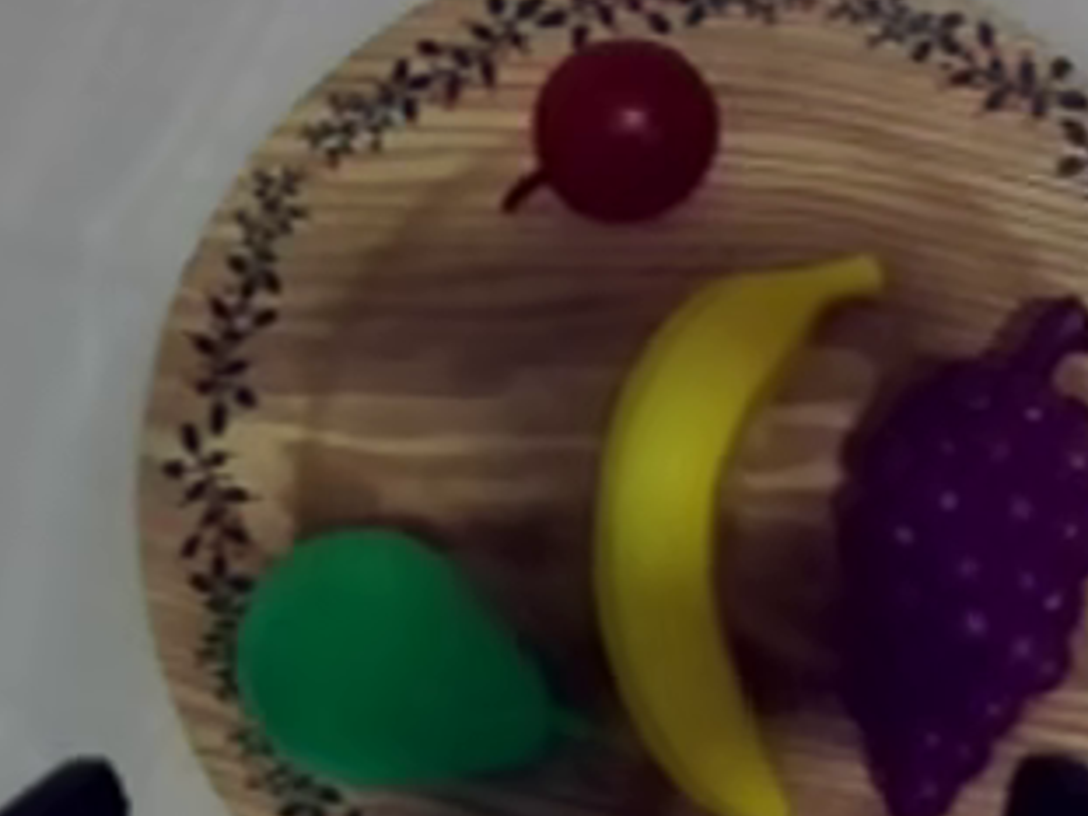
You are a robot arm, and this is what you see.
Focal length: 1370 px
The wooden board is how far from the camera in m? Answer: Around 0.364 metres
Not the length, the width: how wide is the small red fruit in m? Answer: Around 0.046 metres
